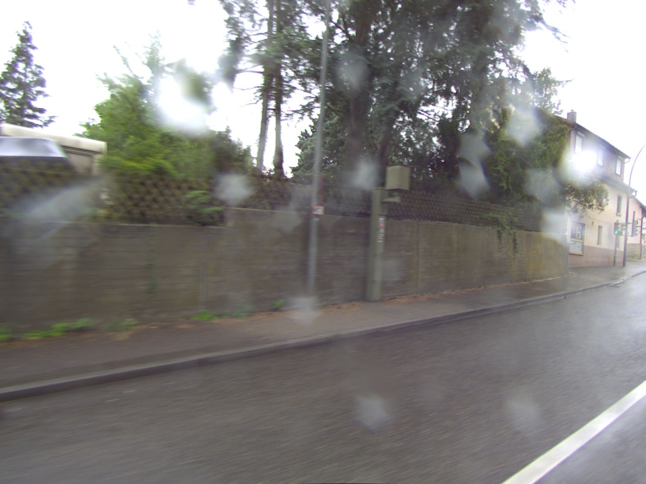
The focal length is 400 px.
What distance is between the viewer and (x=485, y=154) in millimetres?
13940

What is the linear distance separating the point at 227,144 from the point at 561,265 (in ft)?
57.8

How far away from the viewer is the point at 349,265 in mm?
9378

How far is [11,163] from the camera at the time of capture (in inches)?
233

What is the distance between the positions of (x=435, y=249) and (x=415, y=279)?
4.02ft

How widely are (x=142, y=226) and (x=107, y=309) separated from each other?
135cm

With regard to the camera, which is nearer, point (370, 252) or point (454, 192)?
point (370, 252)

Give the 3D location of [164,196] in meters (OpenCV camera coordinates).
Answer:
(-2.82, -0.78, 7.32)

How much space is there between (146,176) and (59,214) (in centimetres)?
132

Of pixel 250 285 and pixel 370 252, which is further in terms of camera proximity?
pixel 370 252

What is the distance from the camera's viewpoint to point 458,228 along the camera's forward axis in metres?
12.3

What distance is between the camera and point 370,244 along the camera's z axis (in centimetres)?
940

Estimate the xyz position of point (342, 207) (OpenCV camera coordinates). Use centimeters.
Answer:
(48, -80, 943)

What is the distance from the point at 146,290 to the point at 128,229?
0.97 m

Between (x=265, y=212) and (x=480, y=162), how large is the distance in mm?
8898

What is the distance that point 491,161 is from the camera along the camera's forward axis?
15.4m

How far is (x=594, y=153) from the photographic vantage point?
26.4m

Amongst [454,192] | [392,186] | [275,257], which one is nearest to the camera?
[275,257]

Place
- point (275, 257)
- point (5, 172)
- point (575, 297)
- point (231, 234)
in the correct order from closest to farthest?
point (5, 172) < point (231, 234) < point (275, 257) < point (575, 297)

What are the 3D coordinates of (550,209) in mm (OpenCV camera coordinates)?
(10777, -1458, 18127)

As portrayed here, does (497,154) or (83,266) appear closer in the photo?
(83,266)

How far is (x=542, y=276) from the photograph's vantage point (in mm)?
15941

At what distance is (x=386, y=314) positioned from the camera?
7.66 m
